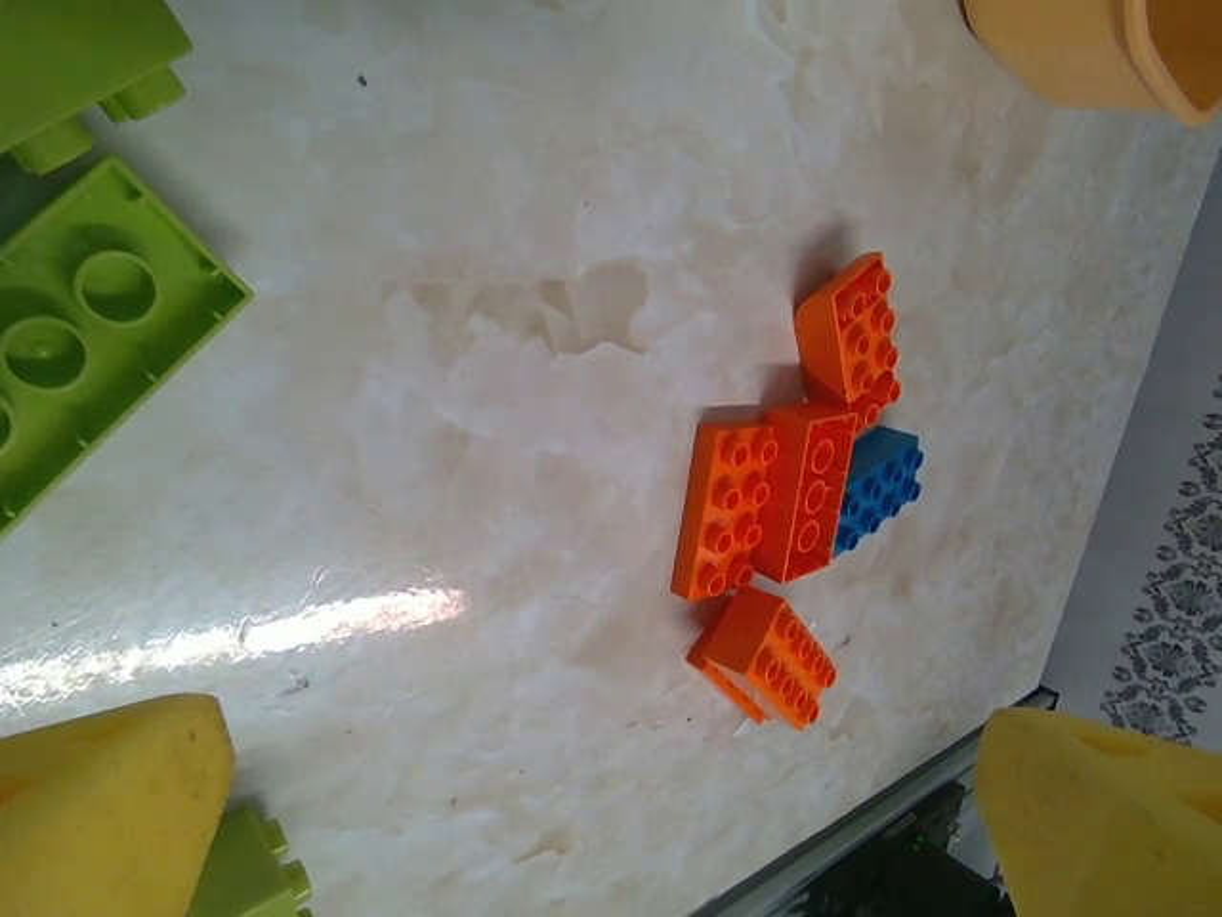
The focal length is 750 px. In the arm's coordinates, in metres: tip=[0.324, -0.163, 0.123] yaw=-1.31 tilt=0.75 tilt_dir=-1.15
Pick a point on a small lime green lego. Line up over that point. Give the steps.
Small lime green lego: at (243, 879)
Going straight down, the gripper lands at: (280, 494)
Error right in the picture ~ -0.027 m
Error up in the picture ~ -0.080 m
Picture right, in the arm's axes = (cos(yaw), sin(yaw)) = (cos(-1.31), sin(-1.31)) = (0.258, -0.966)
Picture up, in the arm's axes = (-sin(yaw), cos(yaw)) = (0.966, 0.258)
Move = error right * picture right + error up * picture up = -0.027 * (0.258, -0.966) + (-0.080) * (0.966, 0.258) = (-0.084, 0.005) m
New position = tip + move = (0.324, -0.163) + (-0.084, 0.005) = (0.240, -0.158) m
Length of the move = sqrt((-0.084)**2 + 0.005**2) = 0.084 m
Lined up before the move (within 0.02 m)? 0.084 >= 0.02, so no
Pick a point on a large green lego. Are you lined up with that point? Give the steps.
Large green lego: at (111, 291)
Going straight down, the gripper lands at: (280, 494)
Error right in the picture ~ -0.026 m
Error up in the picture ~ 0.048 m
Picture right, in the arm's axes = (cos(yaw), sin(yaw)) = (cos(-1.31), sin(-1.31)) = (0.258, -0.966)
Picture up, in the arm's axes = (-sin(yaw), cos(yaw)) = (0.966, 0.258)
Move = error right * picture right + error up * picture up = -0.026 * (0.258, -0.966) + 0.048 * (0.966, 0.258) = (0.040, 0.037) m
New position = tip + move = (0.324, -0.163) + (0.040, 0.037) = (0.364, -0.126) m
Length of the move = sqrt(0.040**2 + 0.037**2) = 0.054 m
Lined up (within 0.02 m)? 0.054 >= 0.02, so no
